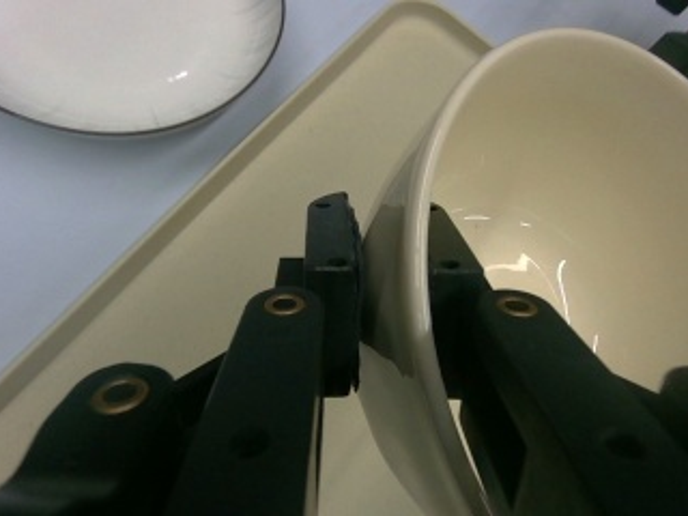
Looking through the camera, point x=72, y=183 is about 9.2 inches away.
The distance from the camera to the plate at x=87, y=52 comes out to 10.0 inches.
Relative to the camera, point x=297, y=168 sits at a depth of 10.4 inches.
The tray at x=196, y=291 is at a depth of 9.1 inches.
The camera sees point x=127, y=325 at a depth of 8.6 inches.
